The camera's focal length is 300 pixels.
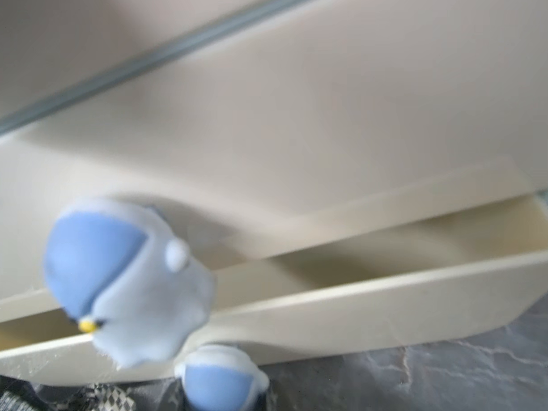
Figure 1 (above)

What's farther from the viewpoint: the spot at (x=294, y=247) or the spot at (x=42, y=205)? the spot at (x=294, y=247)
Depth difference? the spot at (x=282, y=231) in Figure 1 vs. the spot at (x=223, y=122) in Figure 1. about 2.3 centimetres
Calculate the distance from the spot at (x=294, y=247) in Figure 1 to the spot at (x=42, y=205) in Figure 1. about 5.8 centimetres
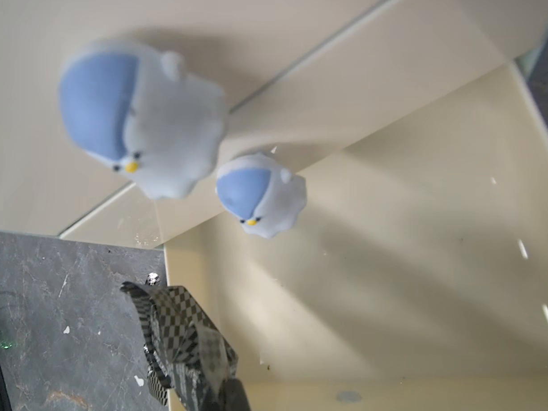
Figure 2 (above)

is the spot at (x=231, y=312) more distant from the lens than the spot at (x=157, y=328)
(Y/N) Y
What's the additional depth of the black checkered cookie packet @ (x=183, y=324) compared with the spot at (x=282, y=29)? about 4.4 centimetres
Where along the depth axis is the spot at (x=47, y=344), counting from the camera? about 28.2 centimetres
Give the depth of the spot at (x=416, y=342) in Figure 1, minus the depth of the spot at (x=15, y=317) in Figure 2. -21.5 centimetres
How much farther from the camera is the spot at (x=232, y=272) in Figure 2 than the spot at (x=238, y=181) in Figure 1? 13.8 centimetres
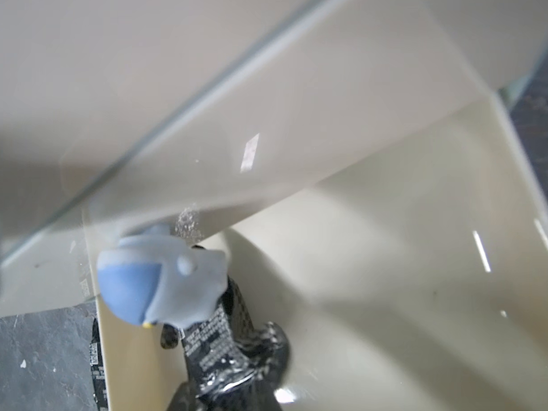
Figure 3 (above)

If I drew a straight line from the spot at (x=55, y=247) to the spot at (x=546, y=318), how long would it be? about 14.8 centimetres
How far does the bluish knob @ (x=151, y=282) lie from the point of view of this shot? about 6.3 centimetres
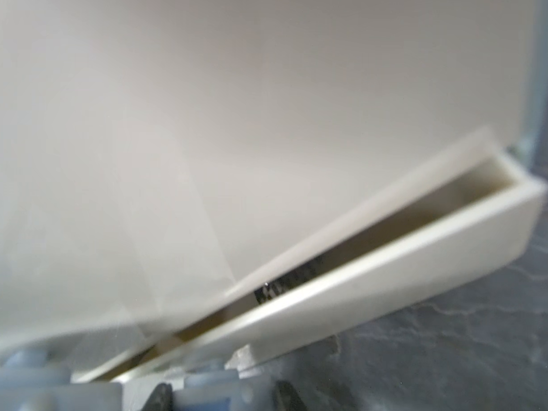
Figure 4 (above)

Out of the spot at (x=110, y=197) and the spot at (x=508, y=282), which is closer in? the spot at (x=110, y=197)
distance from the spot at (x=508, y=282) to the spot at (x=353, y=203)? about 6.8 centimetres
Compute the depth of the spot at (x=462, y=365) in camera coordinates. about 8.9 centimetres
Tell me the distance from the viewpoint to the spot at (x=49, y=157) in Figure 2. about 7.2 centimetres
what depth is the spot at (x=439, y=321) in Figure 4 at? about 9.5 centimetres
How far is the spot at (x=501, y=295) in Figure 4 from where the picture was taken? about 9.0 centimetres
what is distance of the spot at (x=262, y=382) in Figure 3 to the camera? about 9.0 centimetres
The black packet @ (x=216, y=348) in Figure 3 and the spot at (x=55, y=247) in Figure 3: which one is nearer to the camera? the spot at (x=55, y=247) in Figure 3
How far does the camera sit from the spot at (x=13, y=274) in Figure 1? about 7.0 centimetres
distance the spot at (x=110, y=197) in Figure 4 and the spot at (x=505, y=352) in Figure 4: about 10.0 centimetres
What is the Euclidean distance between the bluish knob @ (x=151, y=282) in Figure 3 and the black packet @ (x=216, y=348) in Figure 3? about 8.4 centimetres
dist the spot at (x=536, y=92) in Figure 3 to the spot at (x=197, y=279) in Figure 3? about 12.9 centimetres
